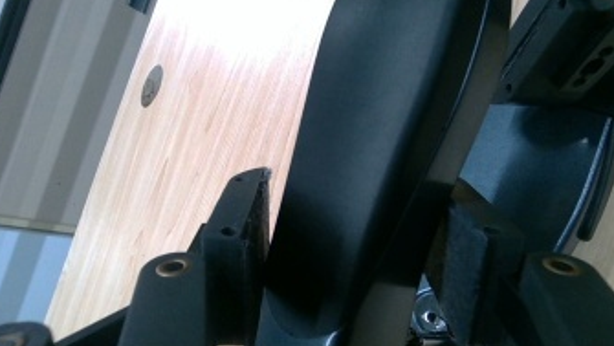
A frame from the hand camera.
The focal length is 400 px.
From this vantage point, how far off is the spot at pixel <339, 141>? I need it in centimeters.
About 7.0 centimeters.
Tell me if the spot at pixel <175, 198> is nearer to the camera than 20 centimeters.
No.
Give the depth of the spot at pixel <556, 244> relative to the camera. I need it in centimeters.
About 12.5 centimeters.
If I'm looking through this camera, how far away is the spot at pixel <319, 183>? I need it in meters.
About 0.072 meters.
